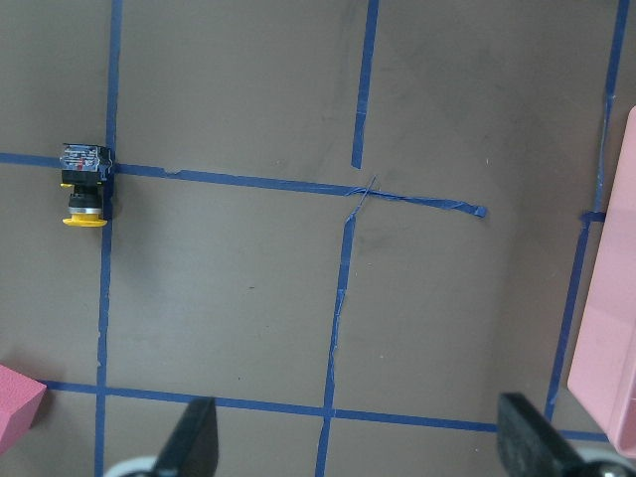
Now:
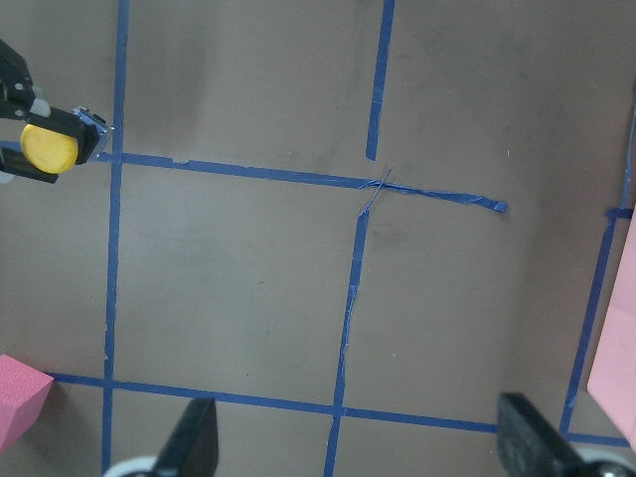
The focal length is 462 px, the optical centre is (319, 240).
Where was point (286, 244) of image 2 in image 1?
[276, 250]
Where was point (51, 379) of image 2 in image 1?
[43, 386]
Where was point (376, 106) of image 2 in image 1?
[360, 117]
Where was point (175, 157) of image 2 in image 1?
[166, 167]
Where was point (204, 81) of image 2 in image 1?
[194, 94]
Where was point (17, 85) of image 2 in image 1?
moved
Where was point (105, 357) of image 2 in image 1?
[98, 364]
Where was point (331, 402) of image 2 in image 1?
[321, 404]
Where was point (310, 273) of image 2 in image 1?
[299, 278]
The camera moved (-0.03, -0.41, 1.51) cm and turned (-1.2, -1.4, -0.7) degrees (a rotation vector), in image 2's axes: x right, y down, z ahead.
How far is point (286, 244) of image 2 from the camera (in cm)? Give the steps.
In image 1: (276, 250)
Lens distortion: small
With the camera's turn undone = (276, 250) rotated by (1.2, 1.4, 0.7) degrees = (287, 240)
Disparity in y = 240 − 244 = -4 px, too small to triangulate
Depth by eye ≈ 45.1 cm
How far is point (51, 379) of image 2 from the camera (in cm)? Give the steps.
In image 1: (43, 386)
Lens distortion: small
With the camera's turn undone = (43, 386) rotated by (1.2, 1.4, 0.7) degrees = (58, 370)
Disparity in y = 370 − 379 = -9 px, too small to triangulate
Depth by eye ≈ 47.9 cm
